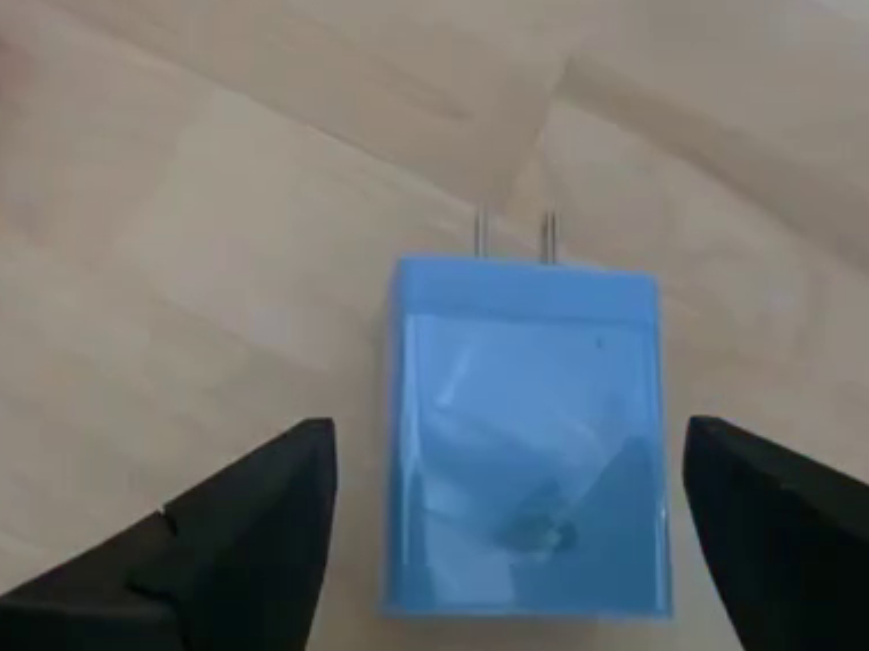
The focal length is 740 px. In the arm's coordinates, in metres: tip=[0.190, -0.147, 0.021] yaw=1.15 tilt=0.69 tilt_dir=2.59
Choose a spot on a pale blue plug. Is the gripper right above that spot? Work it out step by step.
Pale blue plug: at (526, 436)
Going straight down, the gripper lands at: (501, 449)
Offset right in the picture ≈ 0.005 m
Offset up in the picture ≈ 0.002 m
Picture right, in the arm's axes = (cos(yaw), sin(yaw)) = (cos(1.15), sin(1.15)) = (0.408, 0.913)
Picture up, in the arm's axes = (-sin(yaw), cos(yaw)) = (-0.913, 0.408)
Move = offset right × picture right + offset up × picture up = 0.005 × (0.408, 0.913) + 0.002 × (-0.913, 0.408) = (0.000, 0.005) m
New position = tip + move = (0.190, -0.147) + (0.000, 0.005) = (0.190, -0.142) m
Length of the move = √(0.000² + 0.005²) = 0.005 m
Lined up (within 0.02 m)? 0.005 < 0.02, so yes
